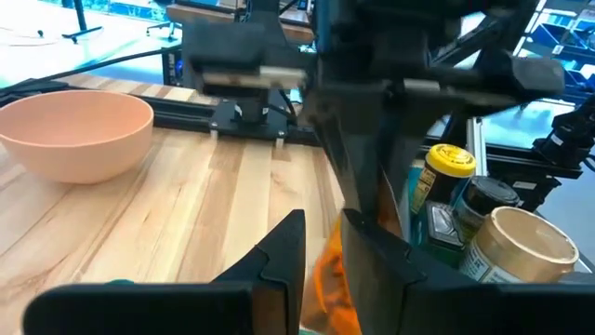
The bowl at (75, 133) is how far from the camera (meters)? Tell me briefly.
Answer:
Looks like 0.385 metres.
How far does the bowl sit to either side of the jaws (meters)? Tell me briefly.
Answer:
Just about 0.300 metres to the left.
